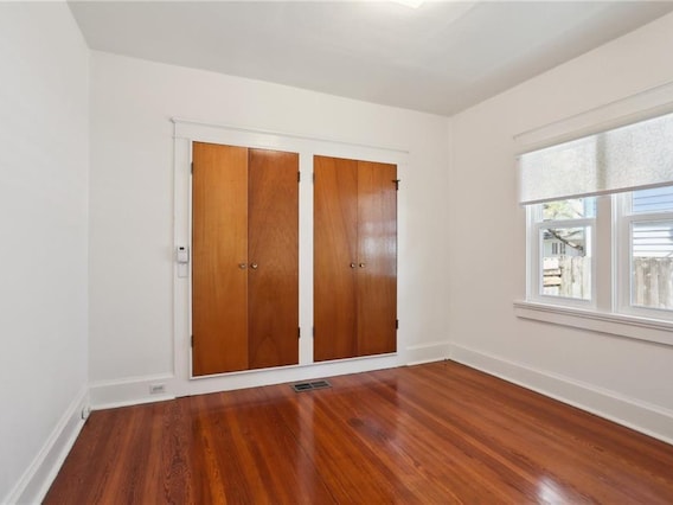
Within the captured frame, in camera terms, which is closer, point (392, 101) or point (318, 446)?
point (318, 446)

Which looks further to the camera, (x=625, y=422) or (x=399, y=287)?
(x=399, y=287)

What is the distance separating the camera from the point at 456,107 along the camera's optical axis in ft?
12.3

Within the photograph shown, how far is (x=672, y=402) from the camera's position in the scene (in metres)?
2.14

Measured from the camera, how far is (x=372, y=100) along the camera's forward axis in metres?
3.60

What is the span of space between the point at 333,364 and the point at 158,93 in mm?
2786

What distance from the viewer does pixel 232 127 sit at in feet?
10.2

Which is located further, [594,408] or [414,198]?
[414,198]

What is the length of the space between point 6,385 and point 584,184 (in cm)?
352

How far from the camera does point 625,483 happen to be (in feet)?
5.81

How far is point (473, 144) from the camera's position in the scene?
372 cm

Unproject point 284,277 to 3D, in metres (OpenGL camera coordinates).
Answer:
(-0.46, -0.23, -3.28)

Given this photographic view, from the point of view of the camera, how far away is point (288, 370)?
10.9ft

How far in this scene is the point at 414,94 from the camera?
11.3 ft

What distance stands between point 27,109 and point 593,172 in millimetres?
3400

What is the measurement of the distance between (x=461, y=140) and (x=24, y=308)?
384 cm

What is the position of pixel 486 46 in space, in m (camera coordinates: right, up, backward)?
(1.10, 1.50, -2.58)

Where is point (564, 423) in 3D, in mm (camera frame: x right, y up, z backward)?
(1566, -1174, -2400)

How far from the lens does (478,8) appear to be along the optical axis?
2.18 meters

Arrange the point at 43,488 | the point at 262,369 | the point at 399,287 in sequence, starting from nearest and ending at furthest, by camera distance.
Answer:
the point at 43,488
the point at 262,369
the point at 399,287

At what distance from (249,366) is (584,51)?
363 centimetres

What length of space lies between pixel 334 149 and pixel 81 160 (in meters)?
2.01

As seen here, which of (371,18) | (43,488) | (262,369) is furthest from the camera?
(262,369)
